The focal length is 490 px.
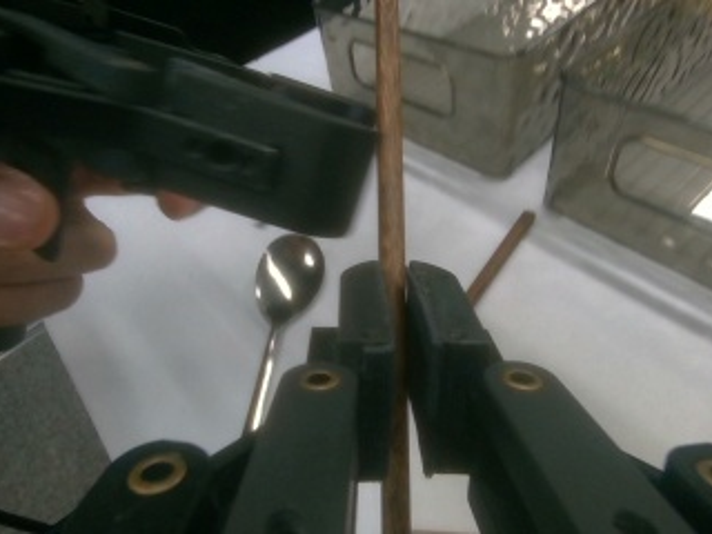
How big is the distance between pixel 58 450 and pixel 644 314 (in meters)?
1.074

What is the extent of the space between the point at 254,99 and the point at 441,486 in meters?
0.155

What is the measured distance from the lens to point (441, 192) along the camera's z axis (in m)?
0.288

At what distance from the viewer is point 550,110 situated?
279 millimetres

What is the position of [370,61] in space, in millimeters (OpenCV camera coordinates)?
(9, -128, 301)

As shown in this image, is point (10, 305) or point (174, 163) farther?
point (10, 305)

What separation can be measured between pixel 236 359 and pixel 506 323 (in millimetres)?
127

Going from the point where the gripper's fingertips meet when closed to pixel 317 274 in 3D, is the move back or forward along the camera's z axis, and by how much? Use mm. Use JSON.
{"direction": "forward", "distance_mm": 138}

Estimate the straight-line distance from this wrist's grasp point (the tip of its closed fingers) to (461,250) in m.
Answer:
0.152

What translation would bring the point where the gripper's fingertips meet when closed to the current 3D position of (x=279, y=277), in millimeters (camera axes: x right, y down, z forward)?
(-47, -1, 134)

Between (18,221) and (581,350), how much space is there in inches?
8.14

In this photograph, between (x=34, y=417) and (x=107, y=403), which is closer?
(x=107, y=403)

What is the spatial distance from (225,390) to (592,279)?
0.592ft

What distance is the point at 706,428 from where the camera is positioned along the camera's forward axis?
0.181m

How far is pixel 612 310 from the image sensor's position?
0.720 ft

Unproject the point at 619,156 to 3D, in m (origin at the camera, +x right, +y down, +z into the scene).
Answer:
(0.115, -0.048, 0.211)

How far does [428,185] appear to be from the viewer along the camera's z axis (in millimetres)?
293

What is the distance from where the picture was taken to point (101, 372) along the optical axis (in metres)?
0.237

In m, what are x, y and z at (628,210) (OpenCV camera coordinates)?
(0.126, -0.026, 0.224)

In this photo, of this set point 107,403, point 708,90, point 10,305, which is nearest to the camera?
point 10,305

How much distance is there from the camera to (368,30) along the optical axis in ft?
0.931

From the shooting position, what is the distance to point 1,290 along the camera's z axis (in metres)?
0.151

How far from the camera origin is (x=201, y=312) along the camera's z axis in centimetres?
25.3

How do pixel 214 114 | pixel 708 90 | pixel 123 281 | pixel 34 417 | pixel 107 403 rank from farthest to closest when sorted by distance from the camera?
pixel 34 417 → pixel 708 90 → pixel 123 281 → pixel 107 403 → pixel 214 114

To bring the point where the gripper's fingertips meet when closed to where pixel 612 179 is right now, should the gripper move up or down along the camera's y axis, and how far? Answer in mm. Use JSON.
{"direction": "up", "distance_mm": 46}

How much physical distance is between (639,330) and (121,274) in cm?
27.1

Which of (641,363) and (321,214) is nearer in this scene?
(321,214)
